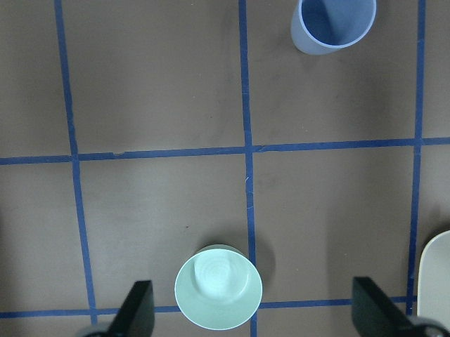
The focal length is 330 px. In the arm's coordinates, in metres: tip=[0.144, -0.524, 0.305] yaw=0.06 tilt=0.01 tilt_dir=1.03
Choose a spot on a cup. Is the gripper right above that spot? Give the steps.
Cup: at (218, 282)
Spot straight below the gripper: (235, 190)
Gap right in the image ≈ -0.027 m
Gap up in the image ≈ -0.140 m
Image right, in the arm's axes = (cos(yaw), sin(yaw)) = (cos(0.06), sin(0.06)) = (0.998, 0.060)
Image up, in the arm's axes = (-sin(yaw), cos(yaw)) = (-0.060, 0.998)
Move = gap right × image right + gap up × image up = -0.027 × (0.998, 0.060) + (-0.140) × (-0.060, 0.998) = (-0.019, -0.141) m
Goal = tip + move = (0.144, -0.524) + (-0.019, -0.141) = (0.125, -0.665) m
Distance to move = √((-0.019)² + (-0.141)²) = 0.142 m
Lined up (within 0.02 m)? 0.142 ≥ 0.02, so no
